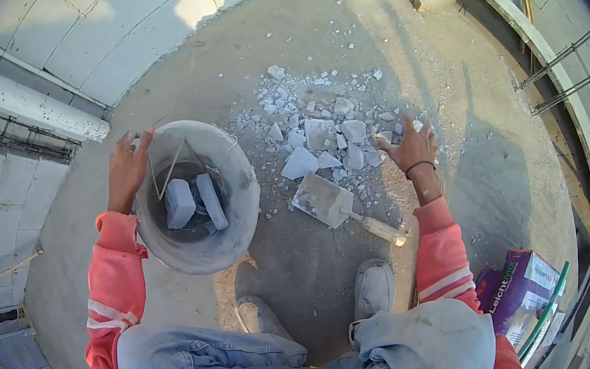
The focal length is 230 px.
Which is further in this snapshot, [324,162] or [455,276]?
[324,162]

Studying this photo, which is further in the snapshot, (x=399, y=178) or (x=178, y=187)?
(x=399, y=178)

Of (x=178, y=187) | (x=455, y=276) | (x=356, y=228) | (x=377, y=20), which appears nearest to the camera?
(x=455, y=276)

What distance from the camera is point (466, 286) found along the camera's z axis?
0.268m

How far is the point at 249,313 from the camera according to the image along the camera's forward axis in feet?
1.670

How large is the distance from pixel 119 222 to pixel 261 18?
31.42 inches

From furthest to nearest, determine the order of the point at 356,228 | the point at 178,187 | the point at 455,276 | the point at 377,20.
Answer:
the point at 377,20, the point at 356,228, the point at 178,187, the point at 455,276

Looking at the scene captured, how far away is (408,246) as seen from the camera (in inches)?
21.02

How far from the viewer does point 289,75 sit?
24.29 inches

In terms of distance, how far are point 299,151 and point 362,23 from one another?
1.780 feet

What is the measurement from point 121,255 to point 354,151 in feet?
1.709

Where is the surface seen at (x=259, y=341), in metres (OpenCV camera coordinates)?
(-0.065, 0.296, 0.354)

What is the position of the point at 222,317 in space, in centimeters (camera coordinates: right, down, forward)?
(-21.0, 38.9, 55.9)

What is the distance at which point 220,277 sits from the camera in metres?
0.573

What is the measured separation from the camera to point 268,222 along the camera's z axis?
575mm

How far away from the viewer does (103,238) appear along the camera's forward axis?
0.221 metres

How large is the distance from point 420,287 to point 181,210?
0.507 meters

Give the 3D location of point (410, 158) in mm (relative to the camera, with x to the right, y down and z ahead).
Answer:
(214, -48, 381)

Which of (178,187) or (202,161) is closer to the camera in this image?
(178,187)

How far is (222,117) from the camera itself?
62.0 centimetres

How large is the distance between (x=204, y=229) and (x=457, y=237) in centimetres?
56.0

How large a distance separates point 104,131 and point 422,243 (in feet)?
3.455

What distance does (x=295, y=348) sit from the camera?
1.424 ft
